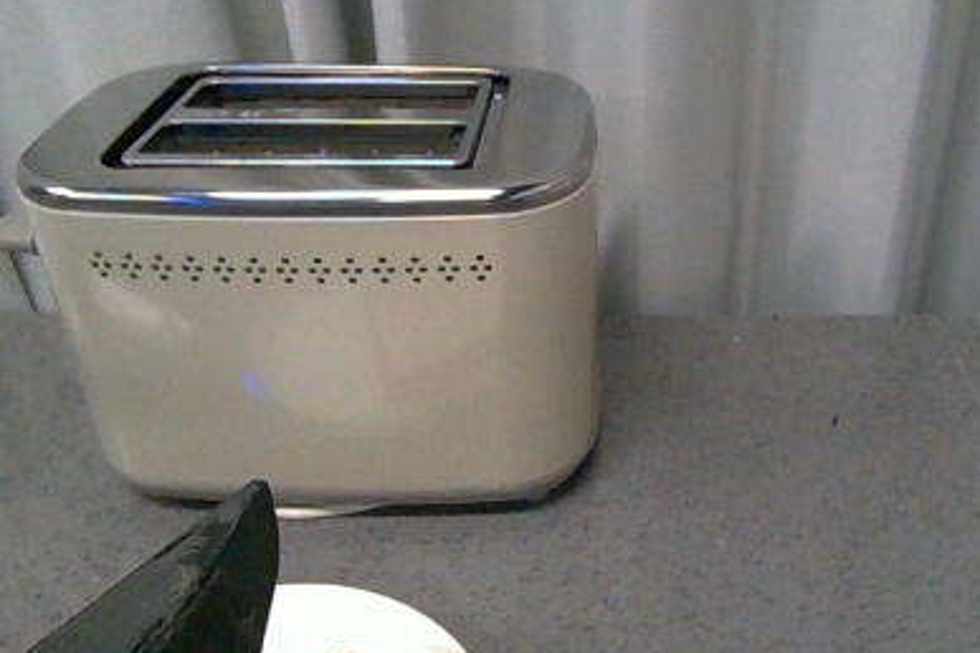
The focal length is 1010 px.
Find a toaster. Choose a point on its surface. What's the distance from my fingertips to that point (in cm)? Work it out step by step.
Where the fingertips would meet: at (667, 510), depth ≈ 10.0 cm
Toaster: at (320, 269), depth ≈ 41.9 cm
Forward = object depth − fingertip depth = 41.9 − 10.0 = 31.9 cm
Right of the fingertips ≈ -11.9 cm
Down from the fingertips ≈ -2.9 cm
Total distance = √(forward² + right² + down²) = √(31.9² + (-11.9)² + (-2.9)²) = 34.2 cm
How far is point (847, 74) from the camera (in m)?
0.600
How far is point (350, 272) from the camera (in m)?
0.419
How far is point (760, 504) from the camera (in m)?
0.510
